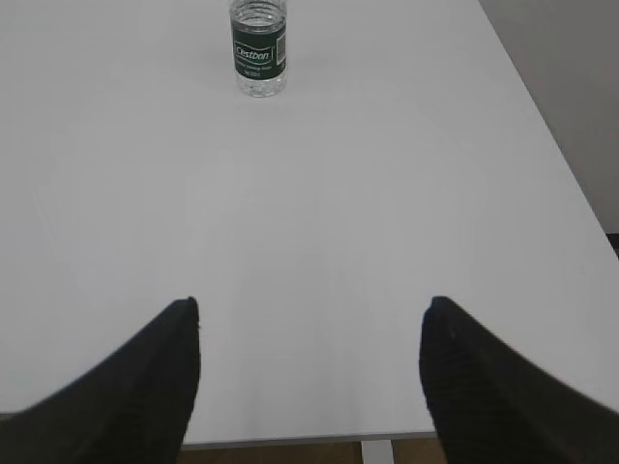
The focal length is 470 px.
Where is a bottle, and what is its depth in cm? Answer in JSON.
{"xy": [258, 19], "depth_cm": 47.4}
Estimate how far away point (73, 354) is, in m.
0.340
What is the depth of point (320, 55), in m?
0.597
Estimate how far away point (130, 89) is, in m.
0.533
